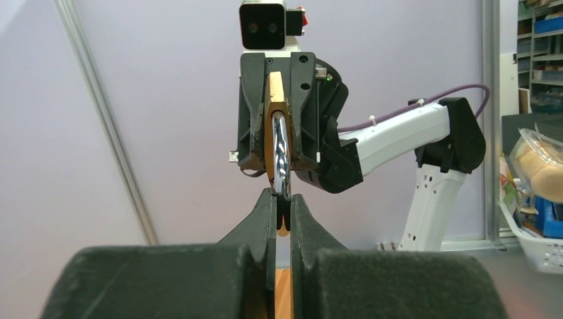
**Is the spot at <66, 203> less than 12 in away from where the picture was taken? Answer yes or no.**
no

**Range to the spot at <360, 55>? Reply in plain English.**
It's 26.3 in away.

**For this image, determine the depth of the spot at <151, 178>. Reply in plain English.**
35.6 in.

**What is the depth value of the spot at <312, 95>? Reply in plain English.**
Looks like 9.2 in.

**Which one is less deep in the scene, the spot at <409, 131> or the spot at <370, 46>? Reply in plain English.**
It looks like the spot at <409, 131> is nearer.

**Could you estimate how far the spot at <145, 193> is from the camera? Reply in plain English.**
Close to 36.4 in.

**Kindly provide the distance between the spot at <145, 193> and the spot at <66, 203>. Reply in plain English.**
9.2 in or so.

